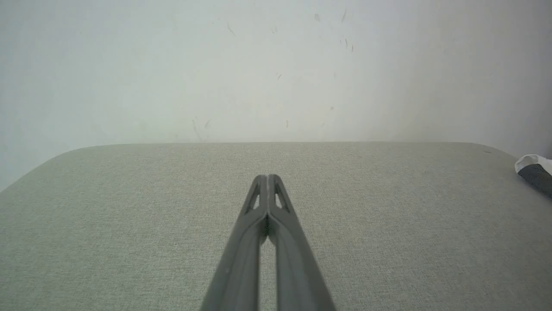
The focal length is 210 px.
Question: Please tell me the depth of the spot at pixel [426, 284] as seen from the camera. No need to be exact.
Answer: ~8 inches

Question: Which is closer: the spot at pixel [172, 50], the spot at pixel [111, 213]?
Answer: the spot at pixel [111, 213]

Question: Of the spot at pixel [86, 213] and the spot at pixel [504, 122], is the latter farther from the camera? Answer yes or no.
Answer: yes

